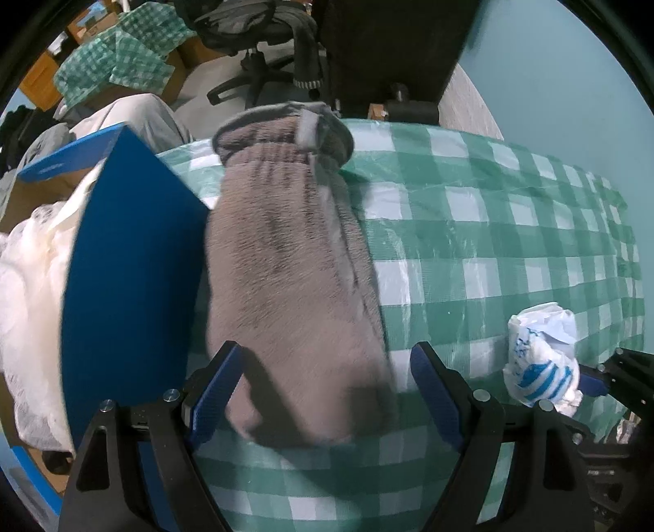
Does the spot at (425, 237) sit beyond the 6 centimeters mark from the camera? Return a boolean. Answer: true
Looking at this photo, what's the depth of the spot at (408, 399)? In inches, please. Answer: roughly 5.3 inches
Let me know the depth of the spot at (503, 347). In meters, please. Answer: roughly 0.136 meters
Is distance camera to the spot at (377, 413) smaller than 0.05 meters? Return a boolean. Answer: false
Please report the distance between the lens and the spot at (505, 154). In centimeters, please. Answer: roughly 16.1 centimeters
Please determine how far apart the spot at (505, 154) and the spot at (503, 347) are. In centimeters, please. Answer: roughly 16.3 centimeters
